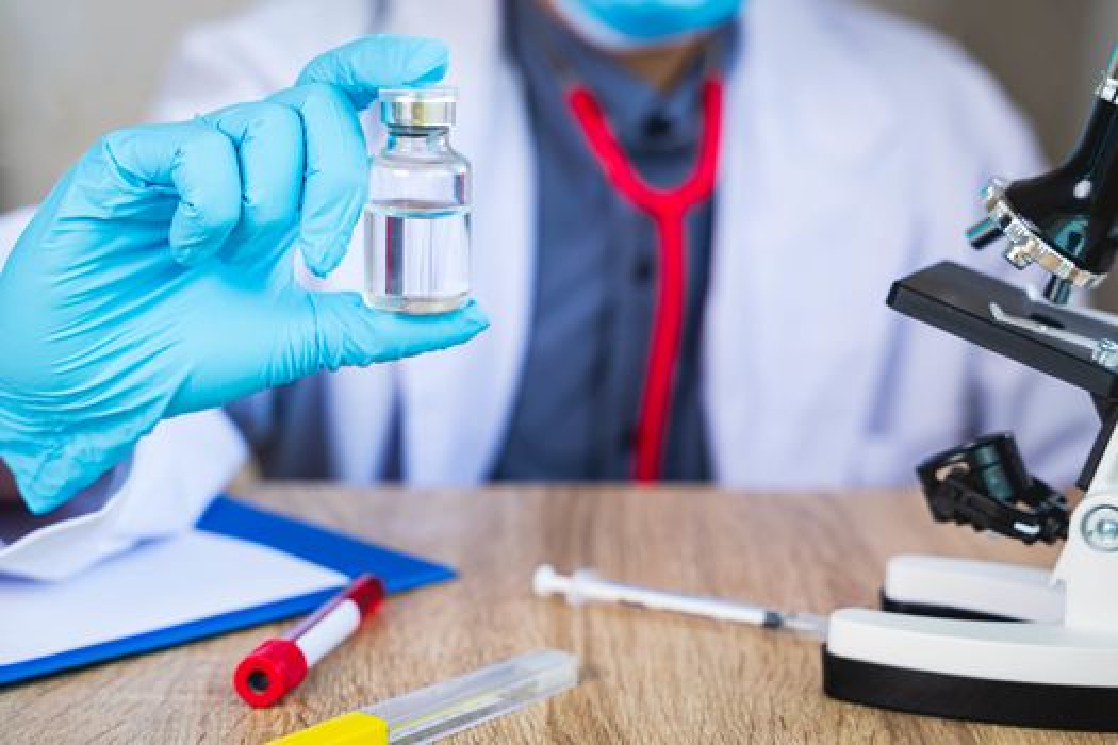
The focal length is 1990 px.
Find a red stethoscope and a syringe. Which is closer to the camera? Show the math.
Red stethoscope: pixel (669, 254), depth ≈ 91.0 cm
Syringe: pixel (671, 601), depth ≈ 61.3 cm
Compare the depths: 61.3 < 91.0
Closer: syringe
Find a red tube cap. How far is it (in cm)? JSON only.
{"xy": [269, 673], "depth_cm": 54.4}
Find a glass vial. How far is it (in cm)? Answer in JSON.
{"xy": [418, 207], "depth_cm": 54.9}
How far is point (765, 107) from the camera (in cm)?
94.9
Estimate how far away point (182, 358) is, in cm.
56.1
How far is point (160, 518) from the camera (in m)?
0.641
